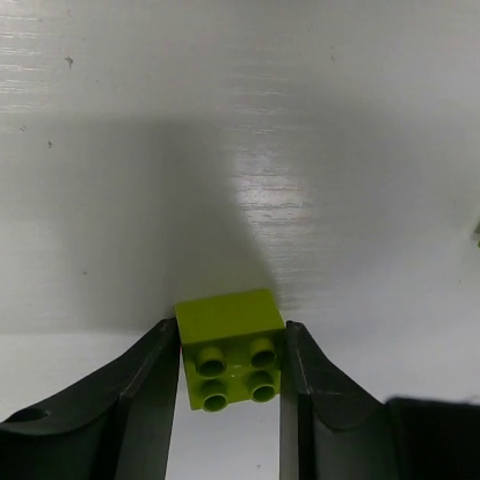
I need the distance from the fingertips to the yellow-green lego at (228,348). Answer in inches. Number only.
0.6
